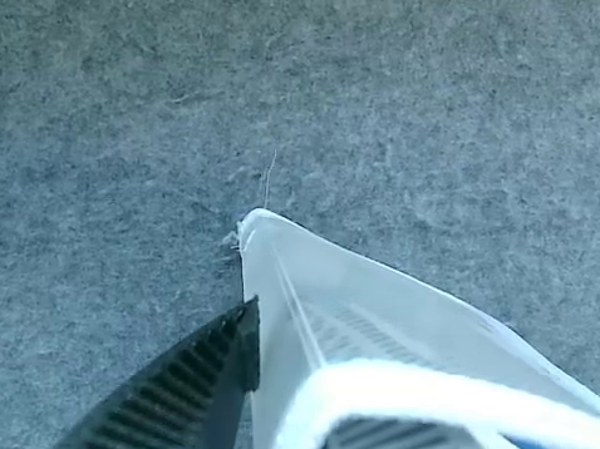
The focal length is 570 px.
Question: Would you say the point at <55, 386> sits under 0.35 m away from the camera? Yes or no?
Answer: Yes.

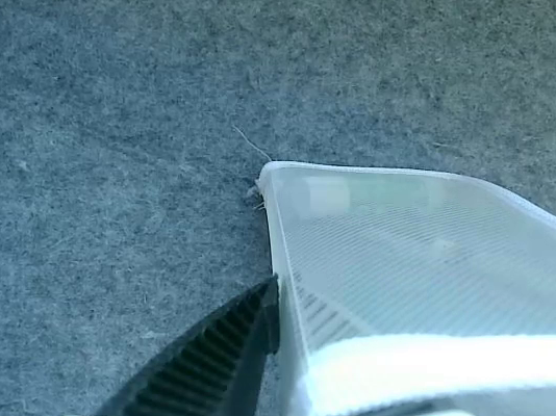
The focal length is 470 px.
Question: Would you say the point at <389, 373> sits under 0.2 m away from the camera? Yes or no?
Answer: Yes.

